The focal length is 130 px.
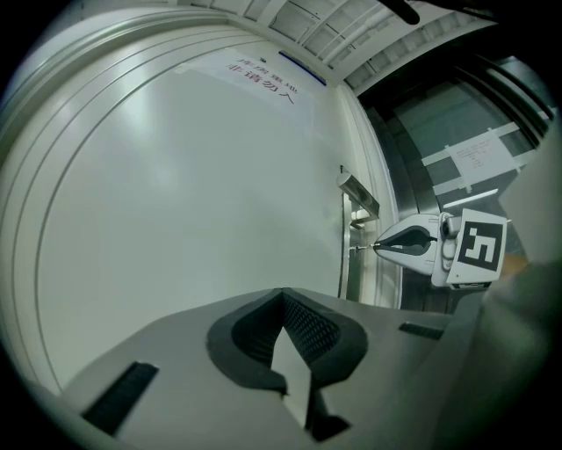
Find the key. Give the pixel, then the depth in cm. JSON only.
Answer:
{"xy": [359, 248], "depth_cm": 24.1}

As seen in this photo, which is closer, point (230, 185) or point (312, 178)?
point (230, 185)

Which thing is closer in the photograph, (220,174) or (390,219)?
(220,174)

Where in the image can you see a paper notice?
(263, 75)

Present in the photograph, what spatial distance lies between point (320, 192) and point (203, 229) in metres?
0.194

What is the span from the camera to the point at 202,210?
0.124m

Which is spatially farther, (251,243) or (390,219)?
(390,219)

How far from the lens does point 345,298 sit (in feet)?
0.677

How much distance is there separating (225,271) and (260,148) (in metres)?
0.170

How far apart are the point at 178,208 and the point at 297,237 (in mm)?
146

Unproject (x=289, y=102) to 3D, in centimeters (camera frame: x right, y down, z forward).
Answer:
(1.9, -28.7, 24.4)

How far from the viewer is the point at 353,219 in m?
0.245

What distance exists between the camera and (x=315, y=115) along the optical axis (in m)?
0.293

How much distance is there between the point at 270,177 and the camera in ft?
0.577

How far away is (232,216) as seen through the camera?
0.460 ft

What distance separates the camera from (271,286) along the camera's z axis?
14.9 cm

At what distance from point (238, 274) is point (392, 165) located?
77.3 centimetres

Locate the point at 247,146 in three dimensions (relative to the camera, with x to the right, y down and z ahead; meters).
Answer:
(-0.047, -0.110, 0.166)

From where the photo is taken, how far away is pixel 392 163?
1.641 feet
